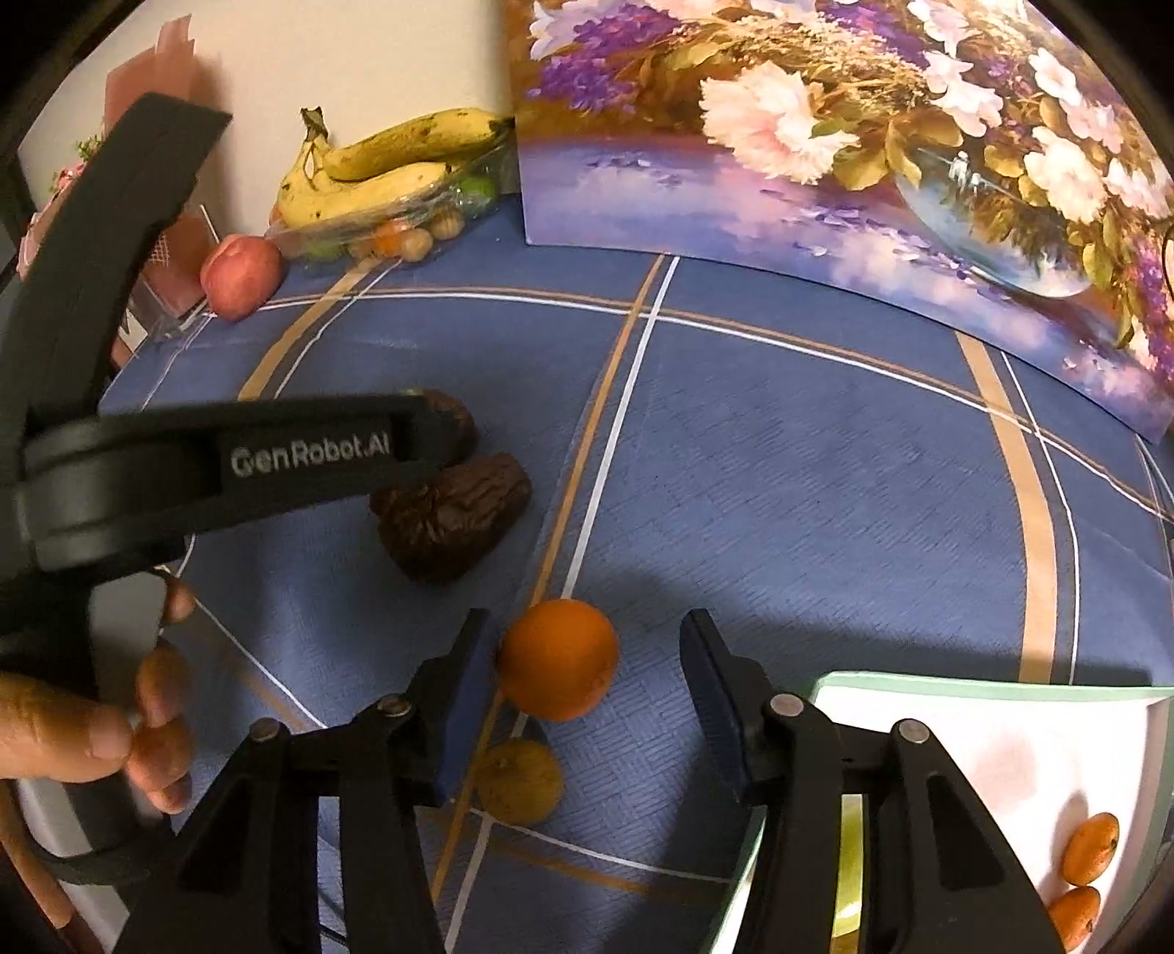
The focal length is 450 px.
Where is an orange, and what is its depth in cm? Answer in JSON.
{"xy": [560, 654], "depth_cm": 10.9}
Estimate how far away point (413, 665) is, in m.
0.140
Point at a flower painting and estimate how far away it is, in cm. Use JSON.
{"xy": [698, 157], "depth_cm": 19.0}
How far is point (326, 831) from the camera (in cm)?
11.0
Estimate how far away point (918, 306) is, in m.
0.202
